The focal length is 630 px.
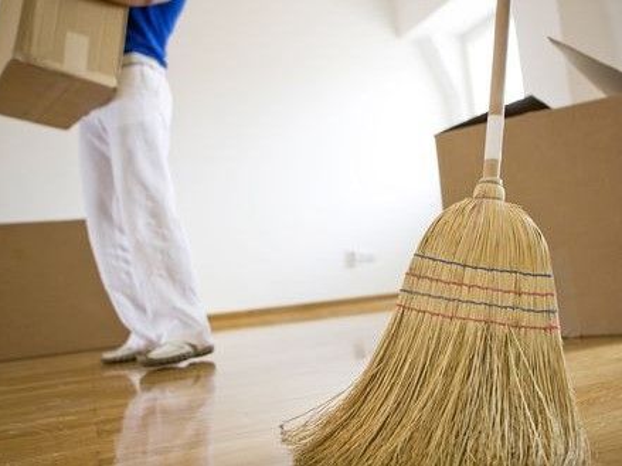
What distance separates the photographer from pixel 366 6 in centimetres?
368

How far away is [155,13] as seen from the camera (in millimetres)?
1500

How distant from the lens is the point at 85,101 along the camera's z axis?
145 centimetres

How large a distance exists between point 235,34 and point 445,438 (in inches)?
125

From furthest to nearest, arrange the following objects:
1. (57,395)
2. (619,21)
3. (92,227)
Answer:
(619,21), (92,227), (57,395)

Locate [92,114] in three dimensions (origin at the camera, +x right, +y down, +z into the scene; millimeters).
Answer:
(-534, -292, 1580)

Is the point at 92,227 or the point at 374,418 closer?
the point at 374,418

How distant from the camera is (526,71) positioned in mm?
2707

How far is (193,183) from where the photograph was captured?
321 centimetres

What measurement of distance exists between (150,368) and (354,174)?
2.22 meters

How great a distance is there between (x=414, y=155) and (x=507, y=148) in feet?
7.62

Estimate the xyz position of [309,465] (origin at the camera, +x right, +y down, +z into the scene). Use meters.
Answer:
(0.00, 0.22, 0.60)

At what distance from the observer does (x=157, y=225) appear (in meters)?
1.48

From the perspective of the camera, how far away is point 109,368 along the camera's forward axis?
169 centimetres

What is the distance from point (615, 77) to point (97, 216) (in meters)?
1.30

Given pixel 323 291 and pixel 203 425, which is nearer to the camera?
pixel 203 425

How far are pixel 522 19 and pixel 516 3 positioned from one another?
71 mm

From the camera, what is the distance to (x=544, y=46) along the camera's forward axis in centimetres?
256

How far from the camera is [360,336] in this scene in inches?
75.3

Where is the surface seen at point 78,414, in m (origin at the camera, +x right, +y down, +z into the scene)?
(-0.38, 0.29, 1.04)

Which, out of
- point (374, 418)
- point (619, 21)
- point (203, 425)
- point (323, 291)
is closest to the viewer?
point (374, 418)

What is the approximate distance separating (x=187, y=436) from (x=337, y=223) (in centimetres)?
268

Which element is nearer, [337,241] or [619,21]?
[619,21]
